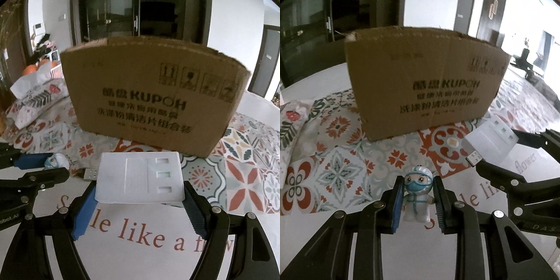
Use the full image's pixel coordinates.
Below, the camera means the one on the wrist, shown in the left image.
Operator: Looking at this photo, what's the depth of the spot at pixel (120, 191), in m?
Robot: 0.100
Operator: is the cardboard box seen at (154, 97) behind the flat white plastic USB hub seen at (140, 178) depth-wise
True or false?
Robot: True.
Operator: how far away is the spot at pixel (152, 168) from the camera in this shot
Measure in m.
Robot: 0.111
Operator: how far away is the spot at pixel (114, 186) from the camera in this shot
Measure in m.
Robot: 0.103
